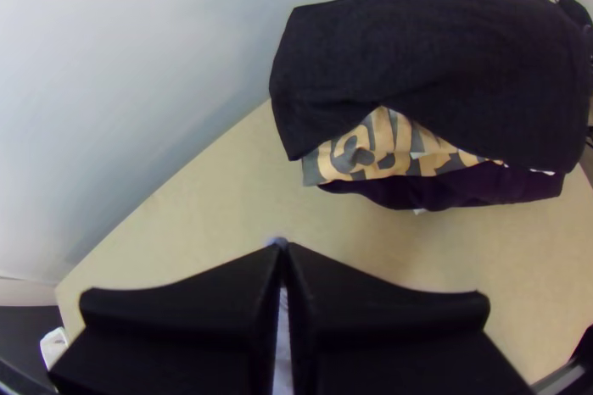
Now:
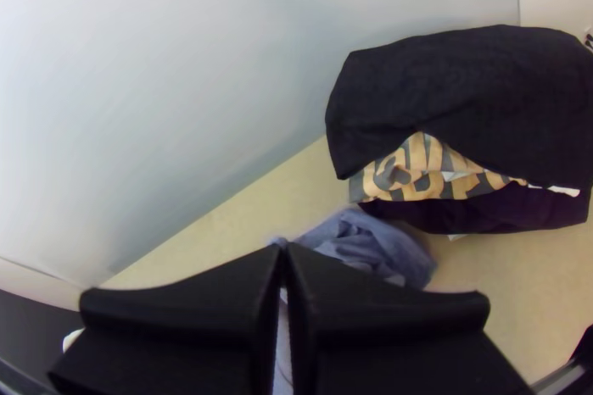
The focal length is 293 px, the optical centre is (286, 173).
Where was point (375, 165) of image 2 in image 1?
[331, 144]
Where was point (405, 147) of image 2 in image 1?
[367, 124]
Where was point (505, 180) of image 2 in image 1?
[480, 159]
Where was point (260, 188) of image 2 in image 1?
[204, 163]
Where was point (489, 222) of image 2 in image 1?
[460, 198]
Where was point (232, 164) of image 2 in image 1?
[171, 135]
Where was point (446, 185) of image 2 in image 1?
[413, 162]
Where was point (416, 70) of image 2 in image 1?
[379, 35]
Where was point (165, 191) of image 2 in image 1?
[106, 174]
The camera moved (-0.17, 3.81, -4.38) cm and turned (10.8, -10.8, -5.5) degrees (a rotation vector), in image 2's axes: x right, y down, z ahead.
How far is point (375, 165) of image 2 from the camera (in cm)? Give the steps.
Match in image 1: (331, 144)
Lens distortion: small
With the camera's turn undone = (331, 144) rotated by (-10.8, 10.8, 5.5) degrees = (390, 207)
Parallax in y = 207 - 165 = 42 px
Pixels from centre = 207 - 173 = 34 px
Depth = (focal length · move down - pixels from centre · move ahead) / parallax = (293 · 3.81 - 34 · (-4.38)) / 42 = (1116.33 - (-148.92)) / 42 = 1265.25 / 42 = 30.1 cm
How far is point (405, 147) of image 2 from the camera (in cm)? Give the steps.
Match in image 1: (367, 124)
Lens distortion: too large to triangulate
Depth ≈ 27.1 cm
